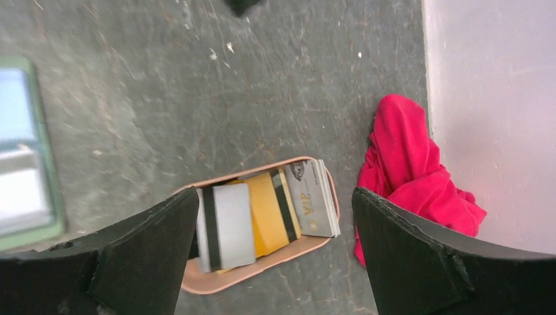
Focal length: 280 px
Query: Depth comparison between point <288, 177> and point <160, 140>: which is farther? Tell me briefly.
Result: When point <288, 177> and point <160, 140> are compared by camera distance, the farther is point <288, 177>.
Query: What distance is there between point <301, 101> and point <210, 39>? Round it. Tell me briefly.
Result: The real-world distance between point <301, 101> and point <210, 39> is approximately 5 inches.
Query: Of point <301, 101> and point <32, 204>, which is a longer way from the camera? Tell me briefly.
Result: Out of point <301, 101> and point <32, 204>, the one further from the camera is point <301, 101>.
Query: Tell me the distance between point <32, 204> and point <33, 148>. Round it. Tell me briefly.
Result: The straight-line distance between point <32, 204> and point <33, 148> is 2 inches.
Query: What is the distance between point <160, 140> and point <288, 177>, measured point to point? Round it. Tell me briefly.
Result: Straight-line distance, point <160, 140> to point <288, 177>: 6 inches.
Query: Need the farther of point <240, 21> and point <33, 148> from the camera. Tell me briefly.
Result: Checking point <240, 21> against point <33, 148>, the farther from the camera turns out to be point <240, 21>.
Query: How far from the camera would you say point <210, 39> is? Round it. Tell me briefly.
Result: From the lens, point <210, 39> is about 13 inches away.
